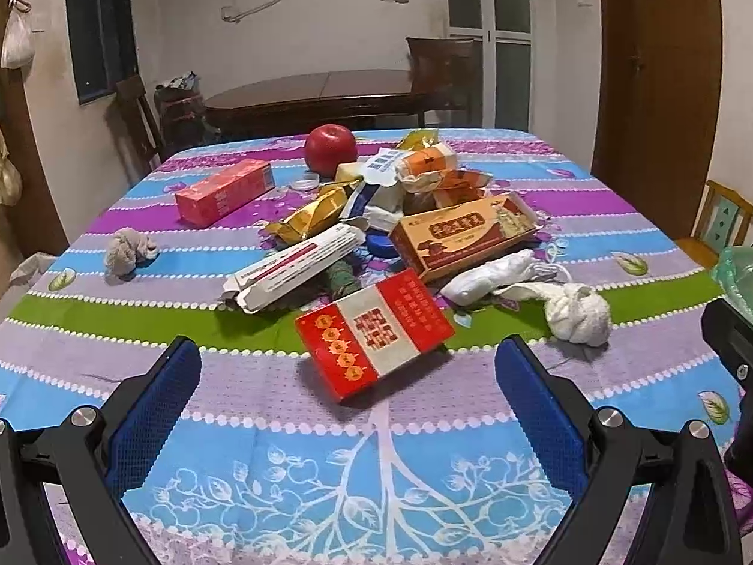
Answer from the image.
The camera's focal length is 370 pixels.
**Question:** With x set to the grey wad's center column, would img[:, :x] contain the red apple's center?
[A] yes
[B] no
**Answer:** B

**Question:** A person faces the camera. To push the red apple toward the grey wad, which way should they slide it, their right or left?
[A] left
[B] right
**Answer:** B

**Question:** If arms enter from the left and right edges of the photo and the nearer arm always does the grasp, should the right arm take the pink box near [224, 200]?
[A] no
[B] yes
**Answer:** A

**Question:** Would the grey wad need a longer hook than the red apple to pull it in to the camera?
[A] yes
[B] no
**Answer:** B

